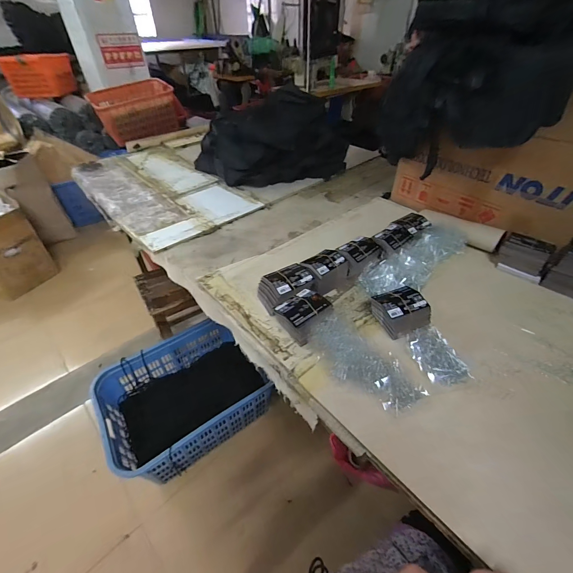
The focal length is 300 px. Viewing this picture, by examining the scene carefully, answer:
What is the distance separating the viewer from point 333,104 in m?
2.499

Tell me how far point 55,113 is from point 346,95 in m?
2.163

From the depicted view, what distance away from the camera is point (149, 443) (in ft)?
3.584

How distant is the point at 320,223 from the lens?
3.385 feet

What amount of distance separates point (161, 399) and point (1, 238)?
1261mm

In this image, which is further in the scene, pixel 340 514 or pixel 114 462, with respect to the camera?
pixel 340 514

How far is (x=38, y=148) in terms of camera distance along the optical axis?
1937mm

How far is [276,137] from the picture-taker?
43.57 inches

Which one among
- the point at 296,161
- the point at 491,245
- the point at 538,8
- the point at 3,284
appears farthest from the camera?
the point at 3,284

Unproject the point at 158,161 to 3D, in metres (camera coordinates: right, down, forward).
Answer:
(-0.596, -0.583, 1.400)

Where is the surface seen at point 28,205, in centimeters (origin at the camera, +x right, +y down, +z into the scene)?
(-155.9, -48.8, 181.1)

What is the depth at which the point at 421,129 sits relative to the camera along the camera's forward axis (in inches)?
34.93

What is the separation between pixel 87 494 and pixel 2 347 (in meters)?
1.025

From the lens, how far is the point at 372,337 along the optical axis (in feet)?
2.067

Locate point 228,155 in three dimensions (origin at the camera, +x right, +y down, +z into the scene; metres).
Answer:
(-0.231, -0.518, 1.188)

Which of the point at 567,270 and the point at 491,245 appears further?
the point at 491,245

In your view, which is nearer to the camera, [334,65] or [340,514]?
[340,514]

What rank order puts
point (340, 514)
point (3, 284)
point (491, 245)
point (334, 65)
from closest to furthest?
point (491, 245) → point (340, 514) → point (3, 284) → point (334, 65)

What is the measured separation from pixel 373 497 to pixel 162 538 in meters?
0.683

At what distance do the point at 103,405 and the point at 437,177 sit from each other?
50.97 inches

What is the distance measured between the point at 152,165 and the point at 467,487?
154.0cm

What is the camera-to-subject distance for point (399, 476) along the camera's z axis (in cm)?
46.1

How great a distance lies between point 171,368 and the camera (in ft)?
4.072
